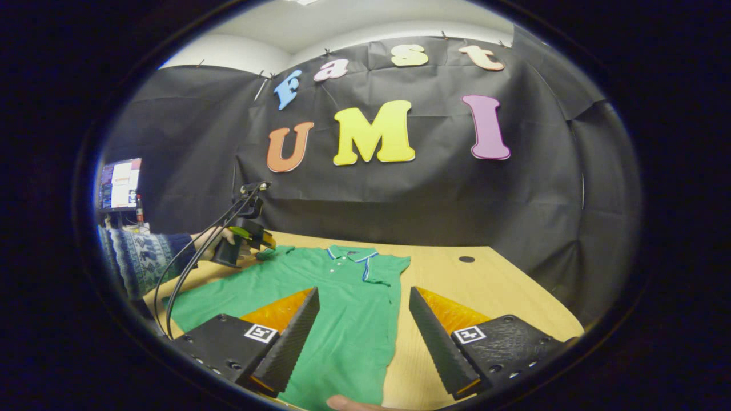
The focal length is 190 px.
Not the pixel distance, the real one: how far is the spot at column 515, row 256 from the spot at column 465, row 150? Reply in plain English.
=> ~20.1 inches
Checking: how far is the spot at column 430, row 96 from my camera right now? Reply in plain English.
=> 23.9 inches, roughly.
From the spot at column 461, row 238, how far is the spot at column 328, row 105? Reply in plain English.
=> That's roughly 36.8 inches.
What distance is the spot at column 465, row 150 from the camera at? Reply in plain English.
=> The spot at column 465, row 150 sits about 22.3 inches away.
distance camera the spot at column 265, row 145
Reply in plain English.
=> Roughly 35.1 inches.
Is the spot at column 461, row 238 further away from the camera than the spot at column 296, row 124?
=> No
Which is nearest the camera out of the spot at column 515, row 256 and the spot at column 328, row 105? Reply in plain English.
=> Closer: the spot at column 515, row 256
